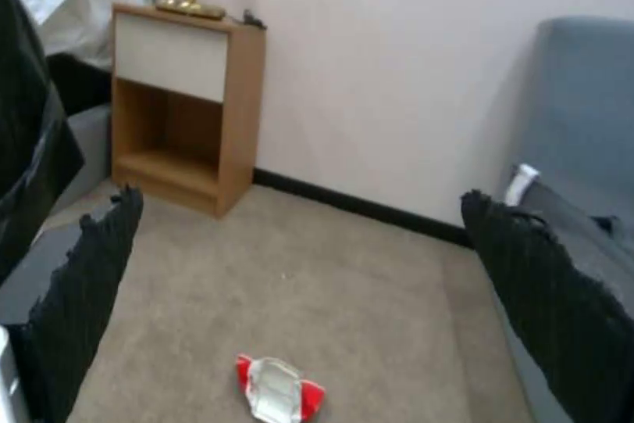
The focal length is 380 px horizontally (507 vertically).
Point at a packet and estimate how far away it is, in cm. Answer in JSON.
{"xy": [278, 392], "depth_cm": 63.4}
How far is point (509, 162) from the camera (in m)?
1.15
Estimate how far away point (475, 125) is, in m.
1.21
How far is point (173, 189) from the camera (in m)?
1.22
